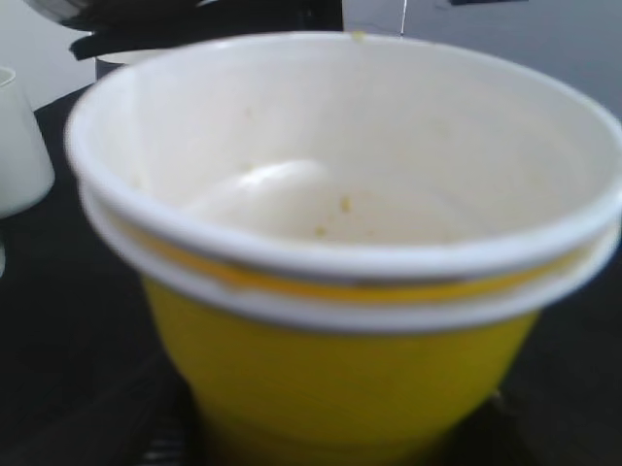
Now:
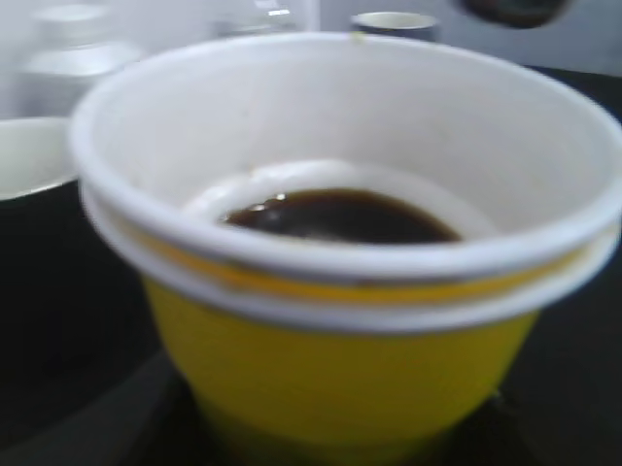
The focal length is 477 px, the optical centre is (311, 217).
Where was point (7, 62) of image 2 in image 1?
out of view
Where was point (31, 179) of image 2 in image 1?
out of view
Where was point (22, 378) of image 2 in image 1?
out of view
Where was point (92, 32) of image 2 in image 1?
out of view
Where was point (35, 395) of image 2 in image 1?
out of view
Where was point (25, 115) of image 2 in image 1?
out of view
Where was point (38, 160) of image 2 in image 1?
out of view
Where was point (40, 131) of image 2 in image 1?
out of view
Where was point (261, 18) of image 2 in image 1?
out of view
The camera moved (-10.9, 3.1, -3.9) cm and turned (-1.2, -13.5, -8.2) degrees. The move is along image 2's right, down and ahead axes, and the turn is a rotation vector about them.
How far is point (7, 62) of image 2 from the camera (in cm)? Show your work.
In image 1: out of view, so can't triangulate
Depth by eye ≈ 30.6 cm
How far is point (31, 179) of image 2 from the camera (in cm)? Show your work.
In image 1: out of view, so can't triangulate
Depth by eye ≈ 22.8 cm
